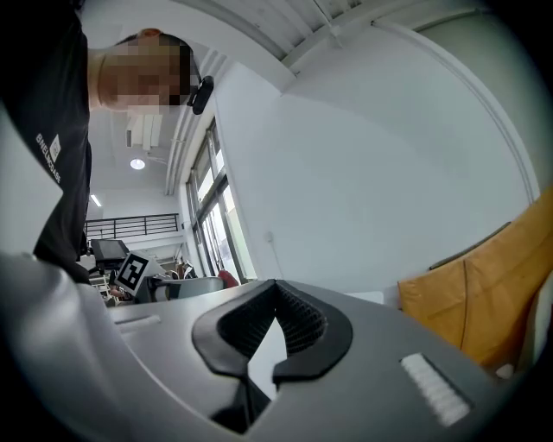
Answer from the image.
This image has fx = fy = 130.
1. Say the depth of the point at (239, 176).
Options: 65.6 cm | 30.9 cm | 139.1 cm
139.1 cm
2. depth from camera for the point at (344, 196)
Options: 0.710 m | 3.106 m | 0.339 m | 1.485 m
0.710 m
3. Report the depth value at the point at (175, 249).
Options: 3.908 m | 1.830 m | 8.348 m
3.908 m
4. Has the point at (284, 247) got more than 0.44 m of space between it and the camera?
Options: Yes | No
Yes
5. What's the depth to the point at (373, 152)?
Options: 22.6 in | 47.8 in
22.6 in
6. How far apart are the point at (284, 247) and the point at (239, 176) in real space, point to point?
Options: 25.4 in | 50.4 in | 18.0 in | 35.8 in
35.8 in
